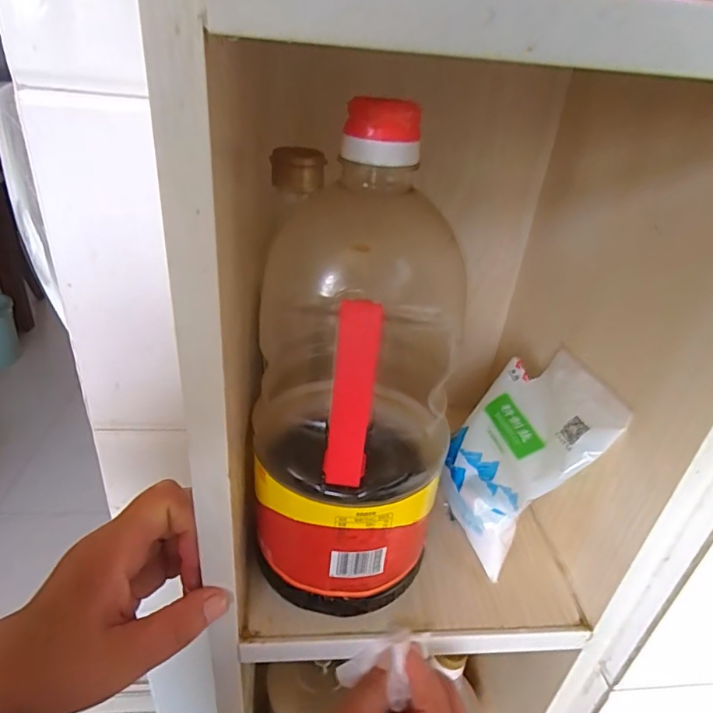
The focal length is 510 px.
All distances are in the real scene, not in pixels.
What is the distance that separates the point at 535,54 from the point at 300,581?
277mm

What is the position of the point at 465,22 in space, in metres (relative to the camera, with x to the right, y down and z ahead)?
(0.030, -0.093, 0.142)

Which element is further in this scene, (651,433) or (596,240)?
(596,240)

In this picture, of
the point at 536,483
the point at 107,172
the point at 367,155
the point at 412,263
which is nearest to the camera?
the point at 367,155

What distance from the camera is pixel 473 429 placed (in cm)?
37.4

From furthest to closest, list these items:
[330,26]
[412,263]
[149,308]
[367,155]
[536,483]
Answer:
[149,308] → [536,483] → [412,263] → [367,155] → [330,26]

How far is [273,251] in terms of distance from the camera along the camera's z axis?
24.8 centimetres

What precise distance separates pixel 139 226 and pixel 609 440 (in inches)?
14.85

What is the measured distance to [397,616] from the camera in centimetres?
31.6

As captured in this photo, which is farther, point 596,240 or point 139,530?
point 596,240

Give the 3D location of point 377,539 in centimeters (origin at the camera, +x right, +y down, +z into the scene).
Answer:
(1.2, 9.9, 27.5)

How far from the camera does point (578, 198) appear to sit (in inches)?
14.16

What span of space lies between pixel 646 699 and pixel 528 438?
390 millimetres

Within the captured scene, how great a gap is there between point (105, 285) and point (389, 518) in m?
0.317

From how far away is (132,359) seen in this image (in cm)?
47.1

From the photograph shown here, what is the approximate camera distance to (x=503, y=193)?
1.335 feet

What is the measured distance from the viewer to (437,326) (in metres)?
0.234

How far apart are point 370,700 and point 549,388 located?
0.225 m

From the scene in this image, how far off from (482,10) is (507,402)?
0.269 metres

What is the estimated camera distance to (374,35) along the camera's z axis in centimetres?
14.0

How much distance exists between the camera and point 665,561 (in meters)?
0.288

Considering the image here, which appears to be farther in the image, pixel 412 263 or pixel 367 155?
pixel 412 263

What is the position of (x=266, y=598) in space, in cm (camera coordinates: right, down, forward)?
(-5.6, 15.1, 31.7)
